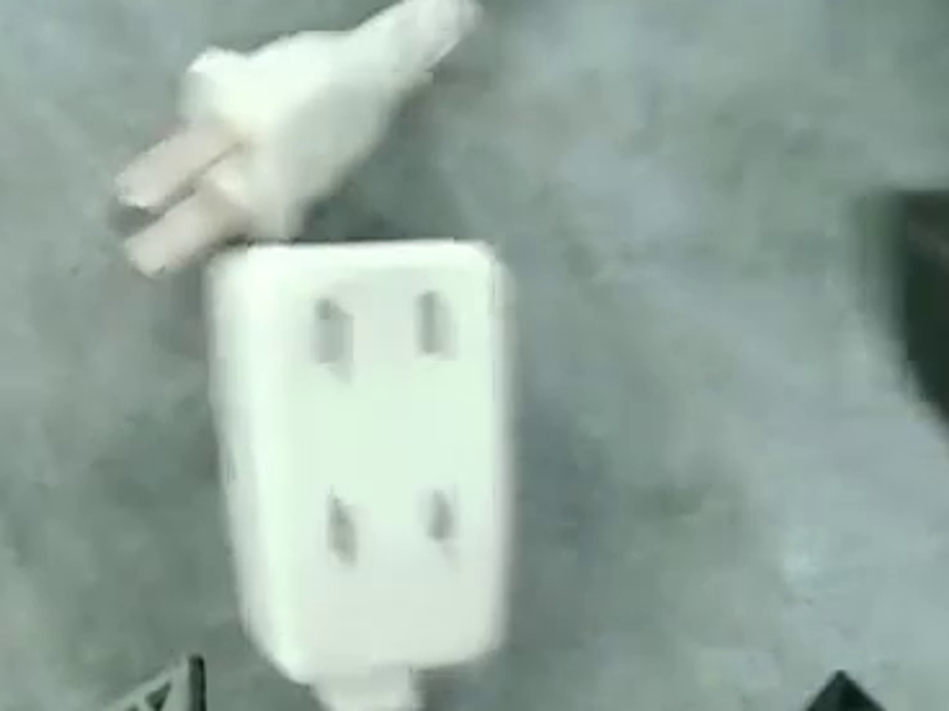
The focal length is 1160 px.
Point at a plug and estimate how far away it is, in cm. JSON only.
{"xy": [277, 127], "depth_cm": 13.7}
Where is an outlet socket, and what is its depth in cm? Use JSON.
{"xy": [367, 446], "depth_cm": 12.7}
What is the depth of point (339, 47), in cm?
14.4
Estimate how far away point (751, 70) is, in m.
0.167
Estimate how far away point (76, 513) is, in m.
0.142
